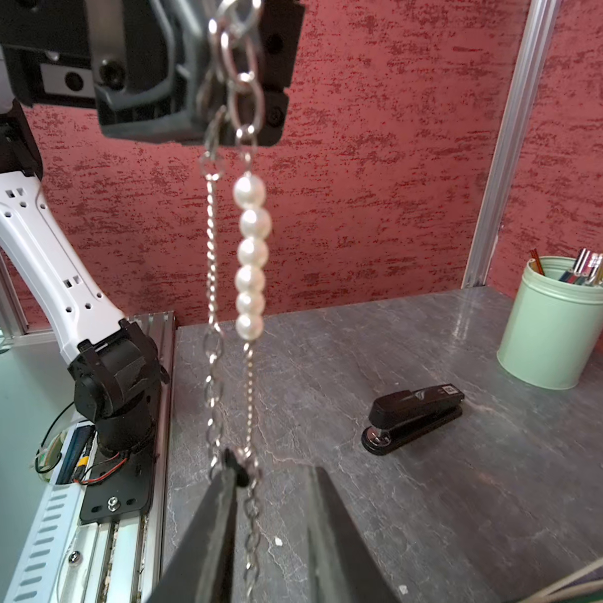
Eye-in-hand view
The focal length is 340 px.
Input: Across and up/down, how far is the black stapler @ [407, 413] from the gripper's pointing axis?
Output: 16.7 centimeters to the right, 21.1 centimeters down
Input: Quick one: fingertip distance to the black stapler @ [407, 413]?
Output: ~36.2 centimeters
